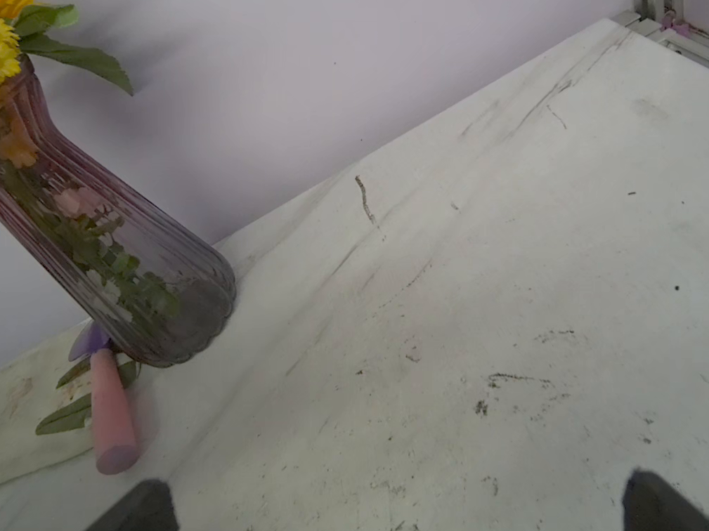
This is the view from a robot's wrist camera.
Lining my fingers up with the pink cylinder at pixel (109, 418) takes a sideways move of 8 inches left.
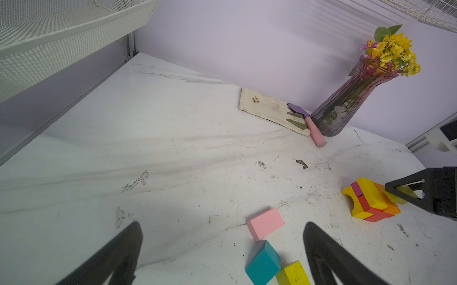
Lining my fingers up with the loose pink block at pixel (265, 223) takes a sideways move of 3 inches right.
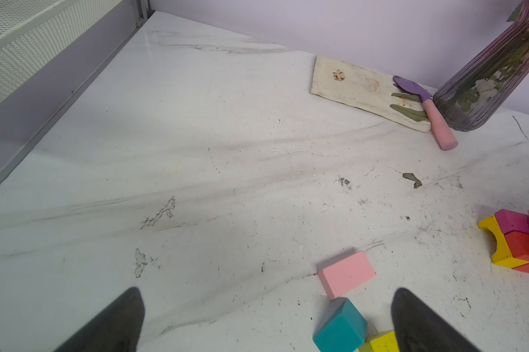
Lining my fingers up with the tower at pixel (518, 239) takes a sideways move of 13 inches right.
